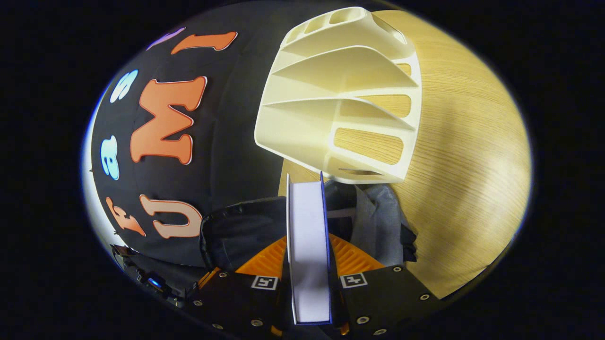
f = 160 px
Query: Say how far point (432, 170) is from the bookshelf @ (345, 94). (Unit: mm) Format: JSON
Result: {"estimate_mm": 286}
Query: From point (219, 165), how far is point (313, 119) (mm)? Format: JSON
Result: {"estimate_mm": 453}
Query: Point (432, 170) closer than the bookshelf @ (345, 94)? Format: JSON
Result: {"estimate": true}
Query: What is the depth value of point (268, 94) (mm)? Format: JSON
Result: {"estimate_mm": 262}
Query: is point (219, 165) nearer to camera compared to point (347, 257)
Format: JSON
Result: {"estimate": false}
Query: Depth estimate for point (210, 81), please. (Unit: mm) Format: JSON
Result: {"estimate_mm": 408}
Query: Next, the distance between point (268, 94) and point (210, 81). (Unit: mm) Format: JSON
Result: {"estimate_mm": 418}
